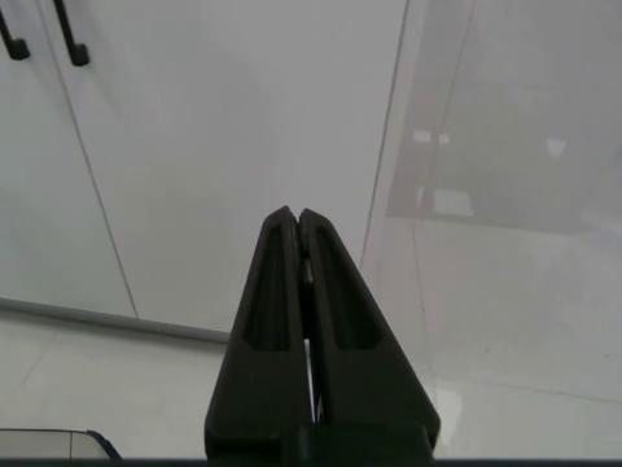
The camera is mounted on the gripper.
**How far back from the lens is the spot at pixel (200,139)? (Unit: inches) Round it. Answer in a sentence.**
It's 20 inches away.

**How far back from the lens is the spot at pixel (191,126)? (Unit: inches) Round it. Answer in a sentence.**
It's 20 inches away.

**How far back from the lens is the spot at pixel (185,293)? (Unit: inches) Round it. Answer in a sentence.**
It's 28 inches away.

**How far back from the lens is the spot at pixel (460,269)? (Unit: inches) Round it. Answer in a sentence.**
It's 42 inches away.

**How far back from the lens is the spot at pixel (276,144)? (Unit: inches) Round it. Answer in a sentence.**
It's 20 inches away.

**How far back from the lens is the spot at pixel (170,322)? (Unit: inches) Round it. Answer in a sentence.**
It's 30 inches away.

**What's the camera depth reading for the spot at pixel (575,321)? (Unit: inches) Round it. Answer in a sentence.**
The camera is 38 inches from the spot at pixel (575,321).

